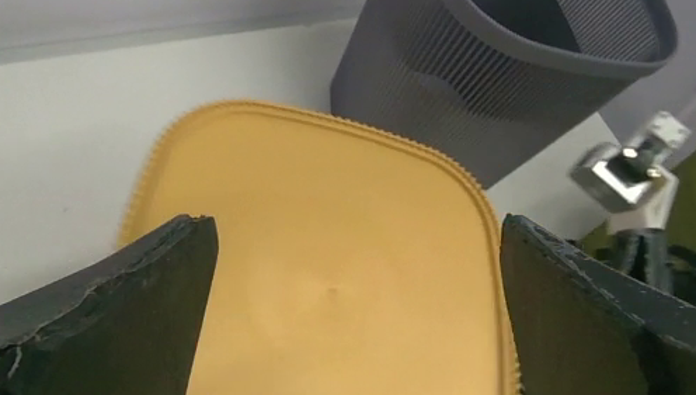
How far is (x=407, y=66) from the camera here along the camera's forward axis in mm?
547

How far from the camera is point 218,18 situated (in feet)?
2.48

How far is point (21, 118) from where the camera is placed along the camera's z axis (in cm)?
60.1

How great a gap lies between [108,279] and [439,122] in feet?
1.58

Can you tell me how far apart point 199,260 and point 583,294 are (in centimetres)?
8.4

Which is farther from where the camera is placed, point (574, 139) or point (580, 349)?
point (574, 139)

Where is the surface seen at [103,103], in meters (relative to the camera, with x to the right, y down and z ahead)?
(-0.258, -0.096, 0.640)

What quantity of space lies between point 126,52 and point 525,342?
25.57 inches

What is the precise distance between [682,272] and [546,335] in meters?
0.29

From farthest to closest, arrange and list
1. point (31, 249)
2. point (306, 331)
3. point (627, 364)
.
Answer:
1. point (31, 249)
2. point (306, 331)
3. point (627, 364)

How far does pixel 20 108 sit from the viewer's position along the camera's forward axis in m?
0.61

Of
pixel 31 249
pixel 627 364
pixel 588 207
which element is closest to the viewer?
pixel 627 364

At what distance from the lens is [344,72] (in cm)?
68.3

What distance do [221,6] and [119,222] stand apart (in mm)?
303

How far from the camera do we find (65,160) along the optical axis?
1.960ft

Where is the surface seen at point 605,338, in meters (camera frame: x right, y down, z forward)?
(0.035, 0.020, 0.086)

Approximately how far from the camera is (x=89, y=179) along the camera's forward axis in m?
0.60

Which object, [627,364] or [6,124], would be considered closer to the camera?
[627,364]

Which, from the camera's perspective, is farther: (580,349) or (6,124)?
(6,124)

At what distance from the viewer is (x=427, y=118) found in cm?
56.6

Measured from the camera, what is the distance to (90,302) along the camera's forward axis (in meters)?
0.09

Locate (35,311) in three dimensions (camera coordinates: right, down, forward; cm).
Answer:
(-4.5, 1.7, 9.0)

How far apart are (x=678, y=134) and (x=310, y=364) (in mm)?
287
